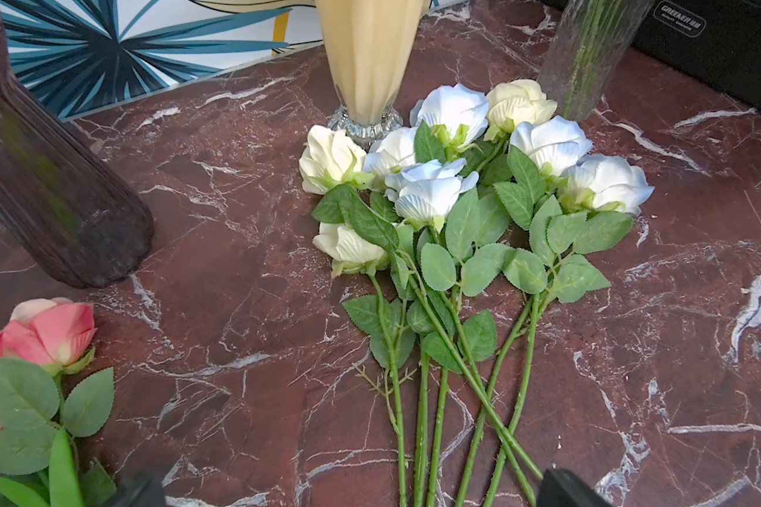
jaws left of the purple vase located at (18, 166)?
Options: No | Yes

No

From the camera's view, does the gripper sit left or right of the pink rose located at (45, 336)?
Options: right | left

right

In image coordinates, must the purple vase located at (18, 166) move up or down to reach the pink rose located at (45, 336)?
Options: down | up

down

